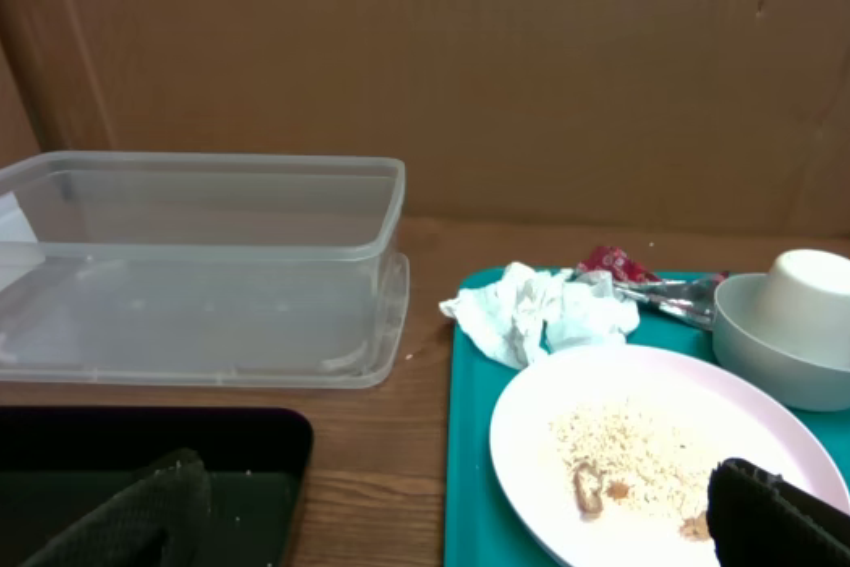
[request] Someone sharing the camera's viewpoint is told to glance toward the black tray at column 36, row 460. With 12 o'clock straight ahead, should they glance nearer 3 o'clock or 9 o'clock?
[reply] 9 o'clock.
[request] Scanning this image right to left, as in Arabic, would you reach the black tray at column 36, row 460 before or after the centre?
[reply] After.
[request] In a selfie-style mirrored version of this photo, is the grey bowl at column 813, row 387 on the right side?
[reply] No.
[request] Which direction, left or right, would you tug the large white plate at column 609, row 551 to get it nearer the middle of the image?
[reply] Left.
